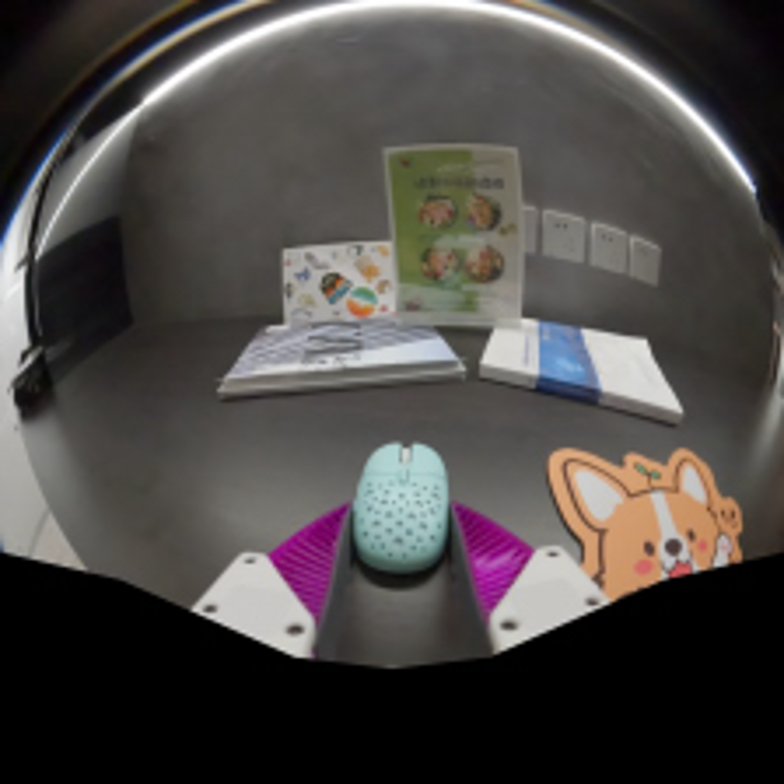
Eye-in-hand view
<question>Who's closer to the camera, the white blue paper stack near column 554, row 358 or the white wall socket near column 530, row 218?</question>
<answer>The white blue paper stack is closer to the camera.</answer>
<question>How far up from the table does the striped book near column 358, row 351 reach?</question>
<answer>It's 1.8 cm tall.</answer>
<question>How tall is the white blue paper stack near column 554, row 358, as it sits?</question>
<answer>Its top is 2.9 cm up.</answer>
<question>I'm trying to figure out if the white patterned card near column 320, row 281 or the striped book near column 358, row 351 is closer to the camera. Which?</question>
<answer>The striped book is in front.</answer>
